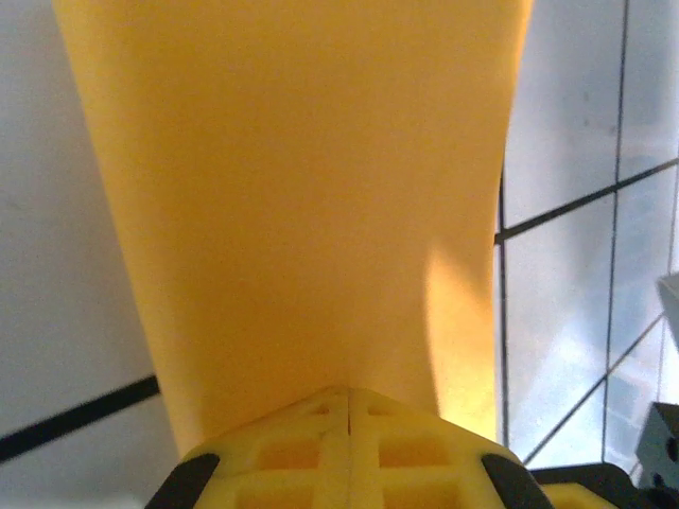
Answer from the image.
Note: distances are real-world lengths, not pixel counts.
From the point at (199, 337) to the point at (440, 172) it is 6.6 centimeters.
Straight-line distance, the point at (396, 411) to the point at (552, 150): 12.0 centimeters.
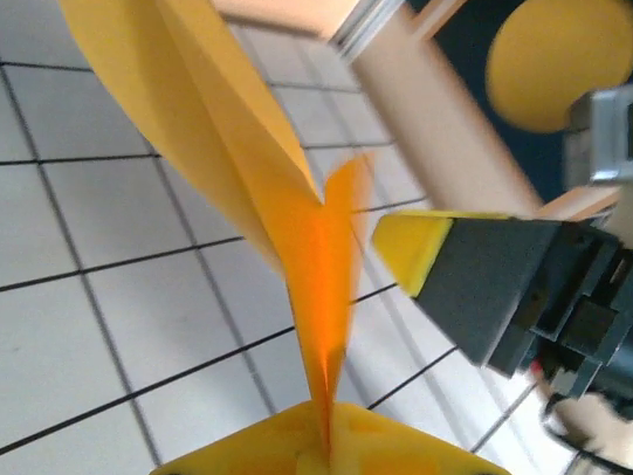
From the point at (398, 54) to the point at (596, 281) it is 68.4 centimeters.
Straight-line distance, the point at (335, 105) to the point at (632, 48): 37.3 centimeters.
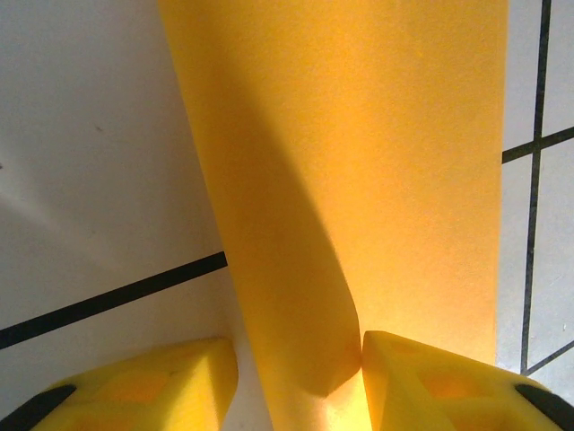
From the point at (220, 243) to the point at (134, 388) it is 3.4 centimeters.
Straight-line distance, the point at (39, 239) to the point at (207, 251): 3.2 centimeters.
